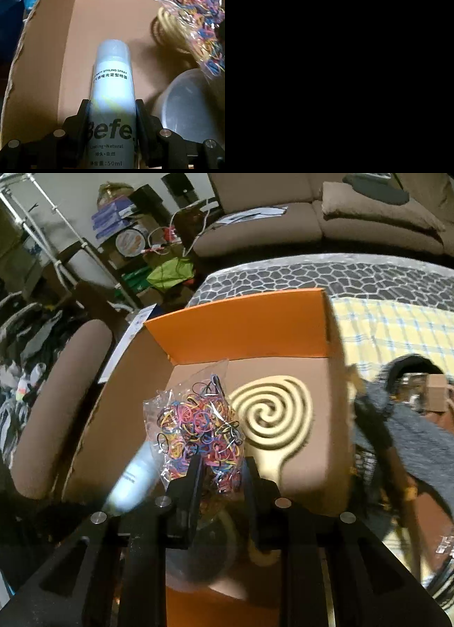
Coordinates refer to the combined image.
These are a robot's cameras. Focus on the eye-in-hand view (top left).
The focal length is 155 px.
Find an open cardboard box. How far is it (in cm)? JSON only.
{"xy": [73, 28], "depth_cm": 21.8}
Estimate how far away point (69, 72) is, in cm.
18.6
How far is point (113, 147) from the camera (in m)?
0.082
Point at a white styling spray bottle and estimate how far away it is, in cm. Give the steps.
Pixel: (111, 93)
Endpoints: (88, 113), (135, 110)
Size in pixels = √((135 - 88)² + (113 - 110)²) = 47 px
True size ≈ 3.3 cm
Distance from the camera = focal length · true size / size in pixels = 155 · 3.3 / 47 = 10.9 cm
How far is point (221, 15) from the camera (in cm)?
10.3
